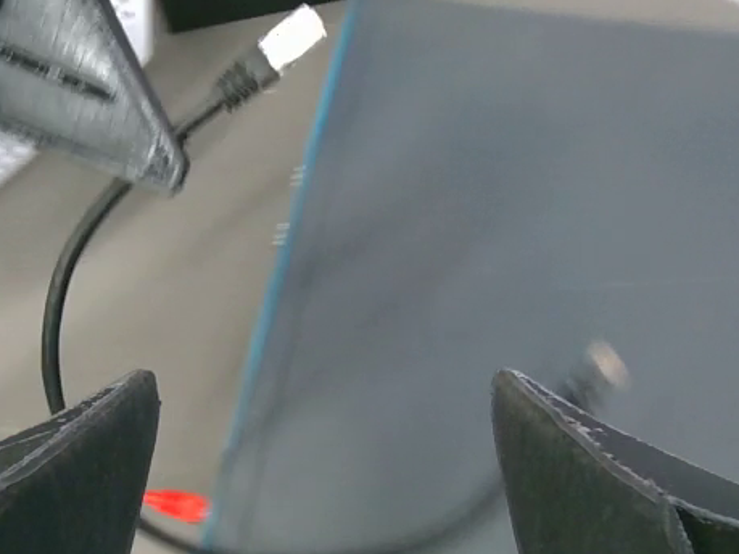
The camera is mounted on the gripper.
Query: Is pixel 66,95 nearer to the point the photo was taken from than pixel 187,26?
Result: Yes.
Query: Find the distance between pixel 619,128 and the camera.
Result: Approximately 0.395 m.
Query: Which has more distance from the camera: pixel 235,297 or pixel 441,377?
Result: Pixel 235,297.
Query: distance camera pixel 451,543
Result: Approximately 0.284 m.
Query: Say the depth of pixel 243,292.
Result: Approximately 0.388 m.
Query: Quick check: how far is pixel 187,26 from pixel 235,297?
Result: Approximately 0.243 m.
